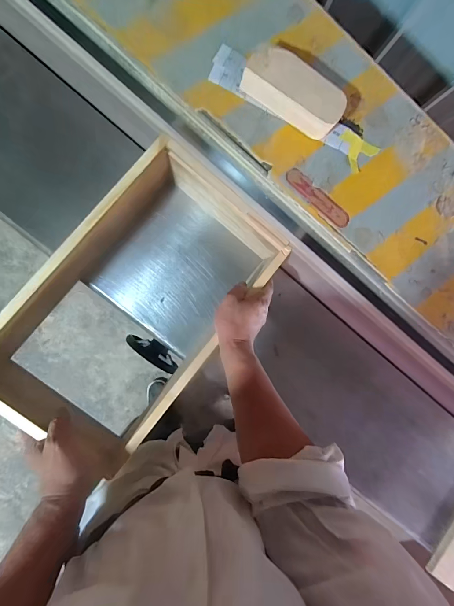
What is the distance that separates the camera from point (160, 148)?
1.420ft

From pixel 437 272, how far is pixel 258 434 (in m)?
0.316

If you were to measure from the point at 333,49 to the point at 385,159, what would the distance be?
0.152 meters

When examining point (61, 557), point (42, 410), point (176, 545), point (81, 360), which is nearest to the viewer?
point (176, 545)

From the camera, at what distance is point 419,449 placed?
0.619 metres

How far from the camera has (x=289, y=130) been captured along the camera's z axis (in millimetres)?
372

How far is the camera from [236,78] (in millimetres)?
358

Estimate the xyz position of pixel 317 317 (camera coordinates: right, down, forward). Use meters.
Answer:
(0.182, 0.029, 0.592)

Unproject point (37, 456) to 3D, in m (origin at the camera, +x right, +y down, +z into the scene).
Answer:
(-0.248, 0.200, 0.387)

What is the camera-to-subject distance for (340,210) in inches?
14.89

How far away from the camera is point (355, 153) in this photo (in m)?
0.382

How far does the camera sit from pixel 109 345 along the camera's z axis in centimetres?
132.6

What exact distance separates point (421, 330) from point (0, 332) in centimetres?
58.3

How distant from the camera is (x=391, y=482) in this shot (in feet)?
2.024

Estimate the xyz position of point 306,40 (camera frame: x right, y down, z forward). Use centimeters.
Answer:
(10.0, -32.8, 37.0)

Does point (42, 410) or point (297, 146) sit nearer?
point (297, 146)

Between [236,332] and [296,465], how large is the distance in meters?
0.179

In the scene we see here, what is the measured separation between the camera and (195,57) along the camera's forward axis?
0.351 m

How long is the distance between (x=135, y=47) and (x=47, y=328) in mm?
1198

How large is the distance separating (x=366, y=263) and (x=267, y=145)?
19.4cm

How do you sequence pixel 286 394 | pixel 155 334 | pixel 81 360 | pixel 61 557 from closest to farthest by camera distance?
pixel 61 557 → pixel 155 334 → pixel 286 394 → pixel 81 360

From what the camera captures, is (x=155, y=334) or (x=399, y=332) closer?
(x=399, y=332)

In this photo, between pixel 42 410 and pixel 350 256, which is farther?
pixel 42 410
